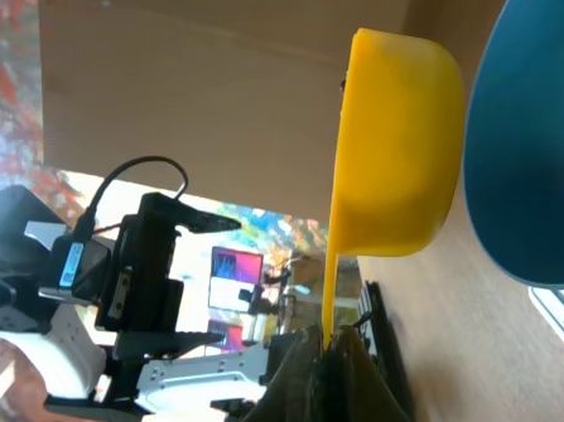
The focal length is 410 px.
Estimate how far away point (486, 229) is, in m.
0.213
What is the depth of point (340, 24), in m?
0.898
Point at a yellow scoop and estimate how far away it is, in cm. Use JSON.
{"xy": [401, 132], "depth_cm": 10.2}
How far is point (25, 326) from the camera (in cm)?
40.0
